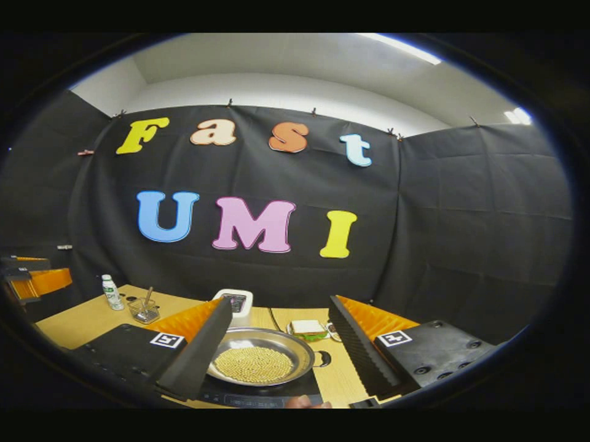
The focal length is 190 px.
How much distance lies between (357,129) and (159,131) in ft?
3.512

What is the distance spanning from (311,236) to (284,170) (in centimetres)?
34.5

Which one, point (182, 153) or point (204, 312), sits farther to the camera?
point (182, 153)

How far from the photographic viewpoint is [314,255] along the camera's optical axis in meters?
0.829

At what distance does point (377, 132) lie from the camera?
0.866 metres

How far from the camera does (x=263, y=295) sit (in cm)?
79.4

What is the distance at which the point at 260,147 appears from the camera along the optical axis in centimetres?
76.3

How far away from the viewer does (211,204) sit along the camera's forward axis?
73.8 centimetres

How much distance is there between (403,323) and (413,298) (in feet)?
3.142

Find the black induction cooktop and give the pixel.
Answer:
(254, 396)

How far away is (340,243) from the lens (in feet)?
2.794

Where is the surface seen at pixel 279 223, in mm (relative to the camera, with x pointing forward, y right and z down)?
(791, -66, 13)

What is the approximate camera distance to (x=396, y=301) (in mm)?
821

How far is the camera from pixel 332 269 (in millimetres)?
851

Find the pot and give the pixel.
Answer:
[260, 359]

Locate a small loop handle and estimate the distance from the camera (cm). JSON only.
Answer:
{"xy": [325, 358], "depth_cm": 39.7}

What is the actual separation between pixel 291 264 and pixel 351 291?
37.8 centimetres

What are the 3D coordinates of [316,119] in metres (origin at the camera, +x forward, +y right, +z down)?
(0.804, 0.121, -0.596)

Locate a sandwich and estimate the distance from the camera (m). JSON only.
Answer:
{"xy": [308, 328], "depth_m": 0.504}

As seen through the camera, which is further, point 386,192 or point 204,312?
point 386,192
